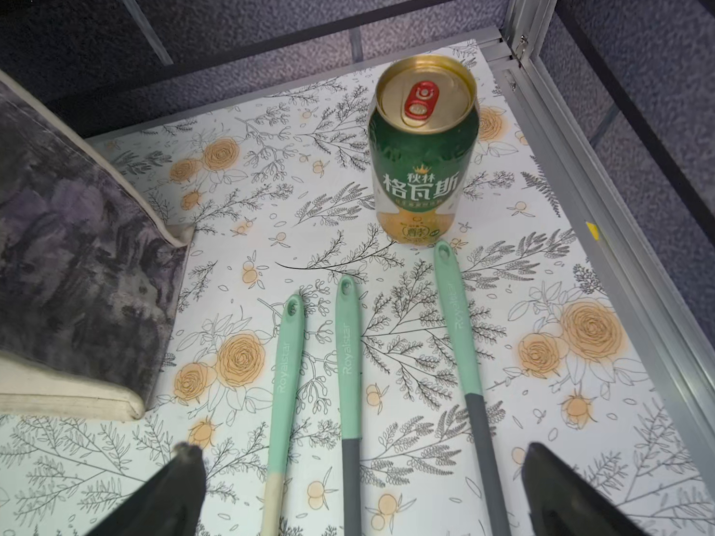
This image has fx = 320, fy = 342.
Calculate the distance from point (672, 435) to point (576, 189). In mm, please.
190 mm
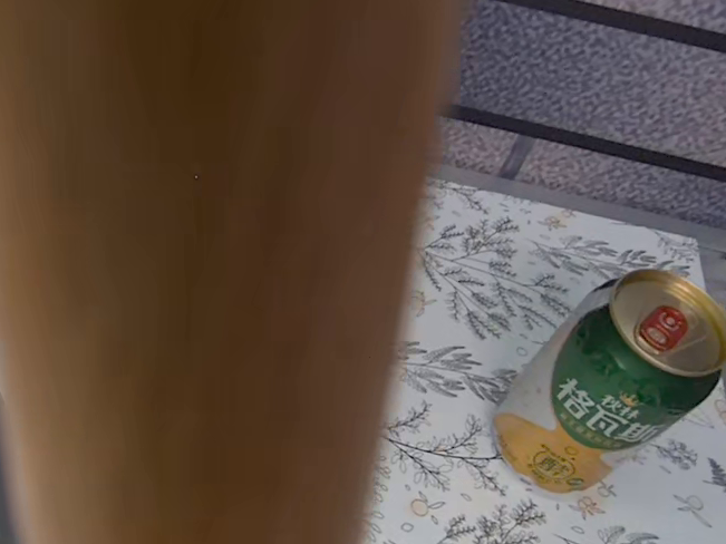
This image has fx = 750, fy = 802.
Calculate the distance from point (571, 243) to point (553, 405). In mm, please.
199 mm
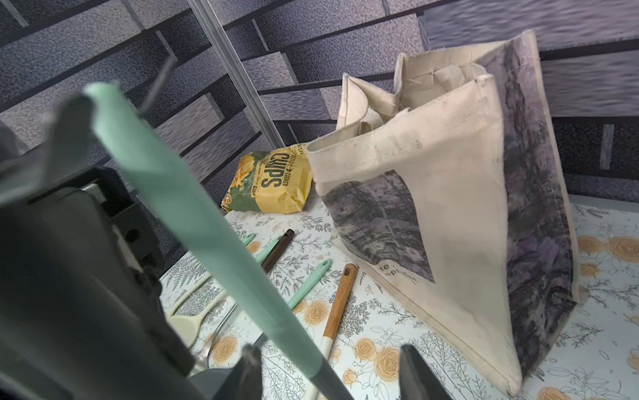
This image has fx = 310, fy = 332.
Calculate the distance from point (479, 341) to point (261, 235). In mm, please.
509 mm
